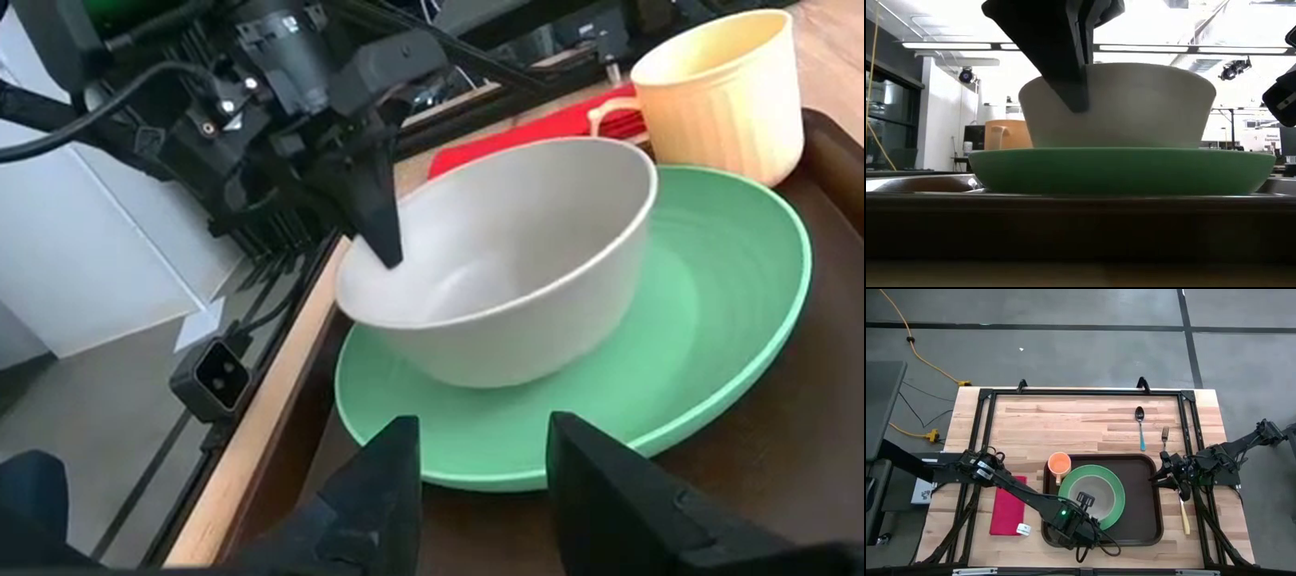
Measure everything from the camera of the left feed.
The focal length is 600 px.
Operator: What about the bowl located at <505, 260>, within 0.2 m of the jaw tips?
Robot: No
